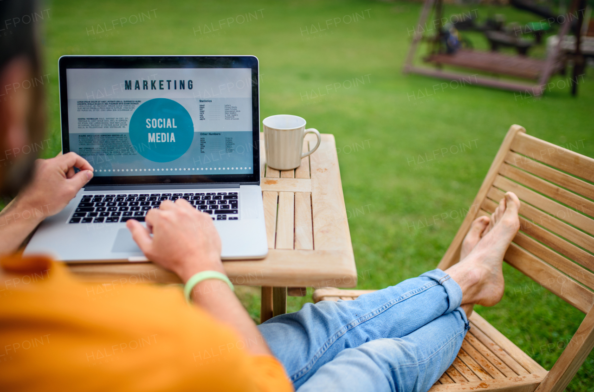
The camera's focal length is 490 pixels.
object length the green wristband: 0.056 meters
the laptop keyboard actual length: 0.265 meters
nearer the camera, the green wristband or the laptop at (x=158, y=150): the green wristband
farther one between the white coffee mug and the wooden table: the white coffee mug
